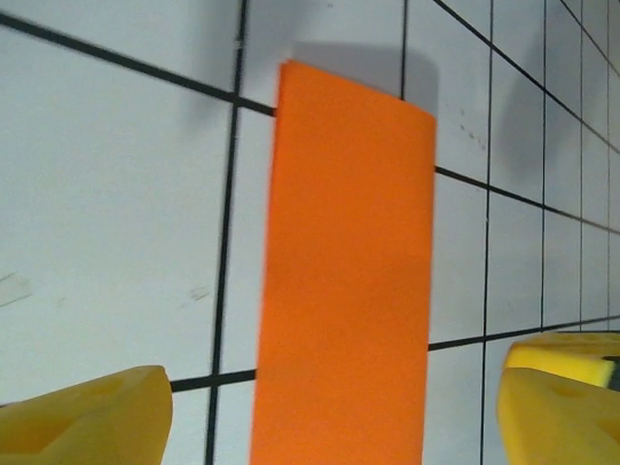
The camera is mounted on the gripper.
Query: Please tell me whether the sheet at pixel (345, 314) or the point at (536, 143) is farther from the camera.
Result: point at (536, 143)
